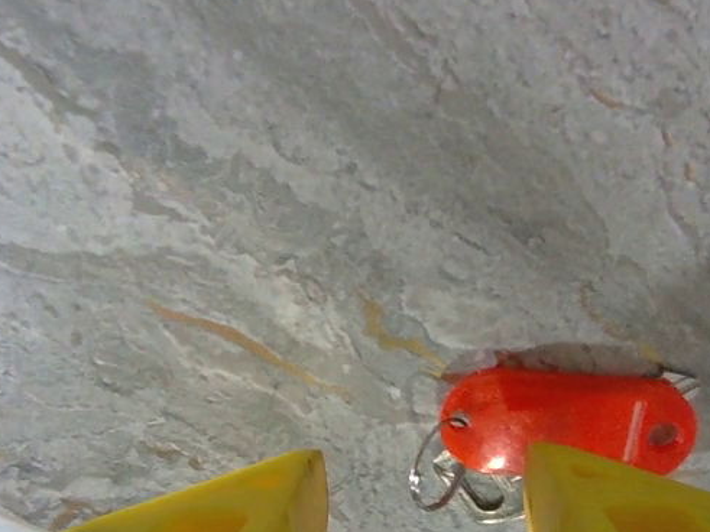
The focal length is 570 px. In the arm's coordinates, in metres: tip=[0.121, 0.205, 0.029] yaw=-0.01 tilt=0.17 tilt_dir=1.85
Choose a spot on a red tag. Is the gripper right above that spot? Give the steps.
Red tag: pixel (635, 419)
Going straight down, the gripper lands at: (429, 416)
Error right in the picture ≈ 0.039 m
Error up in the picture ≈ 0.001 m
Picture right, in the arm's axes = (cos(yaw), sin(yaw)) = (cos(-0.01), sin(-0.01)) = (1.000, -0.010)
Picture up, in the arm's axes = (-sin(yaw), cos(yaw)) = (0.010, 1.000)
Move = error right × picture right + error up × picture up = 0.039 × (1.000, -0.010) + 0.001 × (0.010, 1.000) = (0.039, 0.001) m
Goal = tip + move = (0.121, 0.205) + (0.039, 0.001) = (0.160, 0.206) m
Length of the move = √(0.039² + 0.001²) = 0.039 m
Lined up (within 0.02 m)? 0.039 ≥ 0.02, so no
